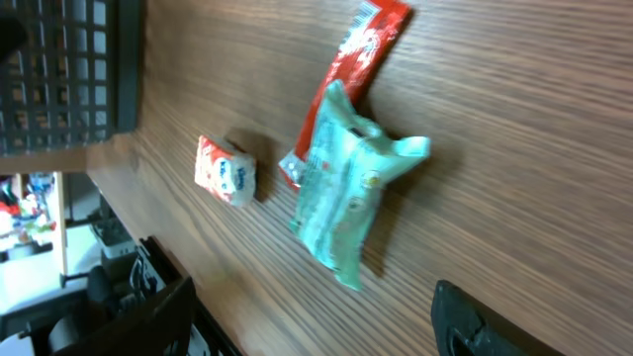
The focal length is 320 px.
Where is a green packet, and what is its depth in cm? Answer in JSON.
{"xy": [357, 159], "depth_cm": 17.9}
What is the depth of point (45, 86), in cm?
40.1
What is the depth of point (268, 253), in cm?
31.6
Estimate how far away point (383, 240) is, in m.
0.223
